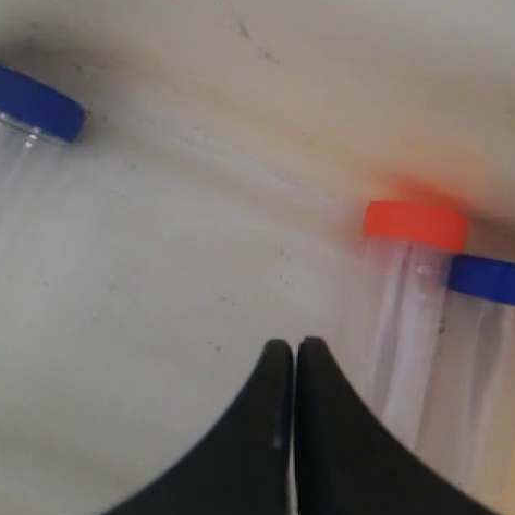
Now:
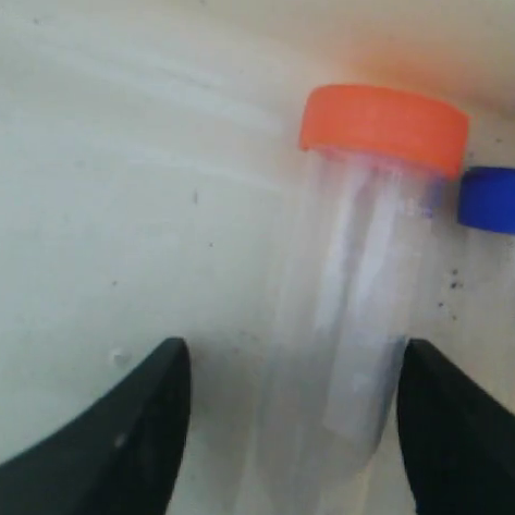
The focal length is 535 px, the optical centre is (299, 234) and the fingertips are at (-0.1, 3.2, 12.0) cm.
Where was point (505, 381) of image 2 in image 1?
[470, 395]
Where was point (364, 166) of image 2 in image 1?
[403, 248]
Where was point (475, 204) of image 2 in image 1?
[460, 278]
